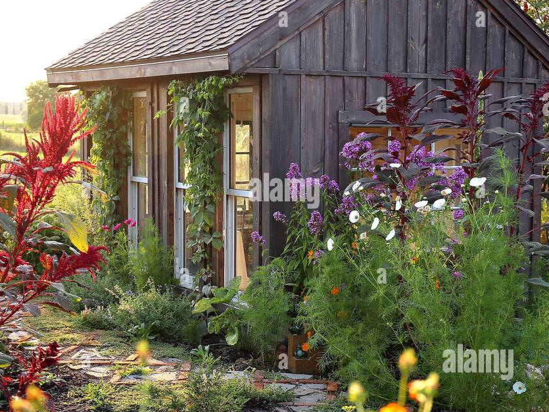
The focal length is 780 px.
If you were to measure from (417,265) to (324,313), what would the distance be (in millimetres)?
780

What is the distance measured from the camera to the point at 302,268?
22.1 feet

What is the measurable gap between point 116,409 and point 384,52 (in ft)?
14.5

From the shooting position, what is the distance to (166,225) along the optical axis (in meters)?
8.96

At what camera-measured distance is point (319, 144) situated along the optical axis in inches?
283

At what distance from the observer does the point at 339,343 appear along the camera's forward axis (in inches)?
211

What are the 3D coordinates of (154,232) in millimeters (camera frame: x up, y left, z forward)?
(-308, 1390, 9076)

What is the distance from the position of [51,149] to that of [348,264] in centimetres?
286

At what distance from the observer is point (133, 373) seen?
19.3 feet

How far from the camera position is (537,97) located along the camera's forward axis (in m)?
6.08

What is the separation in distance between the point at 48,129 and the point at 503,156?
131 inches

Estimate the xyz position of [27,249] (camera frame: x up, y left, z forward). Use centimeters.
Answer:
(-20, 116, 369)

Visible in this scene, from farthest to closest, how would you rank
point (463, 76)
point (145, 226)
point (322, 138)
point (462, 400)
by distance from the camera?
point (145, 226) → point (322, 138) → point (463, 76) → point (462, 400)

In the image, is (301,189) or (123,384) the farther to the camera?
(301,189)

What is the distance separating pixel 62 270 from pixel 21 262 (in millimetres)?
314

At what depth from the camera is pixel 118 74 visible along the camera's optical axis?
29.4 ft

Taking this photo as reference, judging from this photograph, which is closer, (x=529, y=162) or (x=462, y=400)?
(x=462, y=400)

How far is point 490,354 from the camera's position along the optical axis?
478 centimetres

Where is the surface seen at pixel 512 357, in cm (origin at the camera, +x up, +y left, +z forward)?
(-94, -148, 485)

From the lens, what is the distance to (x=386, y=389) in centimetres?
517

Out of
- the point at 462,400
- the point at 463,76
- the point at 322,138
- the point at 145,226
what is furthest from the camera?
the point at 145,226

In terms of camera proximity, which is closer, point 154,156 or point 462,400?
point 462,400

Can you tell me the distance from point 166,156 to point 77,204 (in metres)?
2.30
